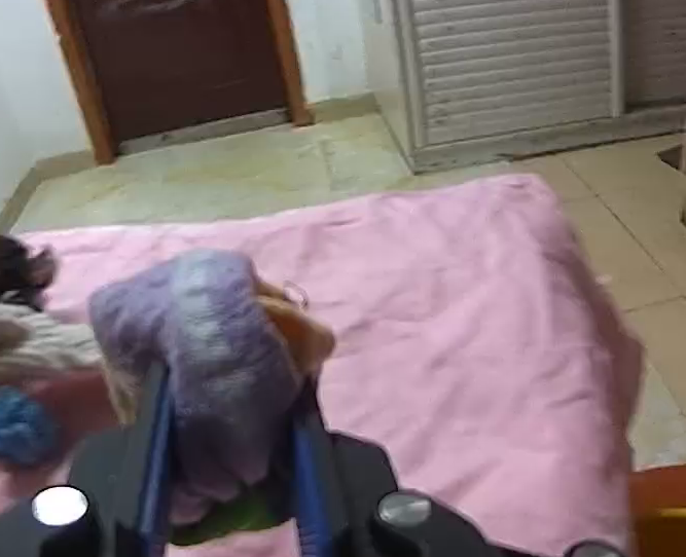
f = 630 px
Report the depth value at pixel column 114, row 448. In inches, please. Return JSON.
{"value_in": 3.7}
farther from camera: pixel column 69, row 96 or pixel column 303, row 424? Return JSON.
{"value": "pixel column 69, row 96"}
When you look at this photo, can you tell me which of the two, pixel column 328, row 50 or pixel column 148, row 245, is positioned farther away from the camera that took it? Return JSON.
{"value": "pixel column 328, row 50"}
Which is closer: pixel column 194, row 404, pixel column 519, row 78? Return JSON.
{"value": "pixel column 194, row 404"}
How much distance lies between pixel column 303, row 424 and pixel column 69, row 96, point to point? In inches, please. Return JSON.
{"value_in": 100.9}
